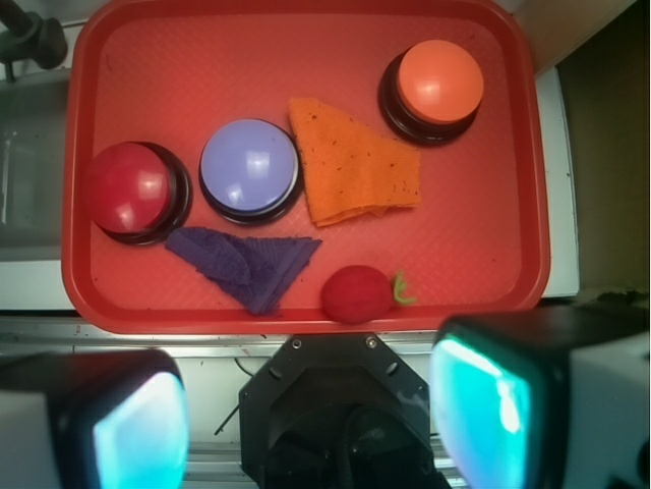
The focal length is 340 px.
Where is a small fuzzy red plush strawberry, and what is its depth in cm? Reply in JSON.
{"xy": [357, 293], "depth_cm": 24.2}
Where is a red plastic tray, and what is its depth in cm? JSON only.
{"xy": [305, 42], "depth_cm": 28.9}
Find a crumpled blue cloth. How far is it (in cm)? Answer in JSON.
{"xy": [250, 261], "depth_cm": 26.8}
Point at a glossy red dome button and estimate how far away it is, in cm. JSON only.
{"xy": [129, 191], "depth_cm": 24.8}
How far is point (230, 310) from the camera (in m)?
0.278
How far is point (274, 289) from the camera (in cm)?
26.8
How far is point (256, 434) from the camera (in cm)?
26.2
